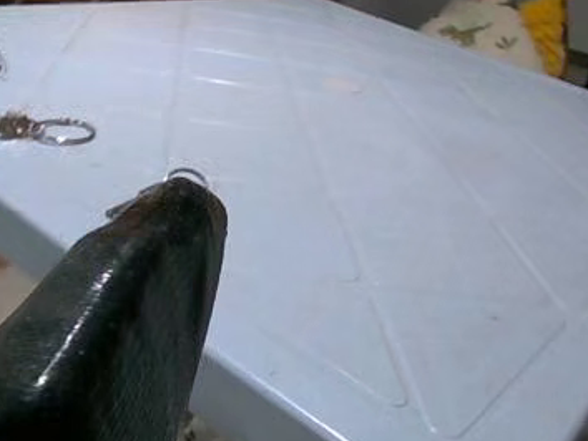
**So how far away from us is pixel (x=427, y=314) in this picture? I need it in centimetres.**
About 35.6 cm.

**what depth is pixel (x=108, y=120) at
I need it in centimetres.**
About 53.6 cm.

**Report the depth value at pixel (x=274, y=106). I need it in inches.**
About 24.5 in.

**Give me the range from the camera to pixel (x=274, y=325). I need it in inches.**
About 13.1 in.

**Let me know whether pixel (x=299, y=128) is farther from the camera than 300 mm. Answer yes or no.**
Yes.

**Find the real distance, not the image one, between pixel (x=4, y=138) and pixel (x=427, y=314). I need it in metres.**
About 0.314 m.

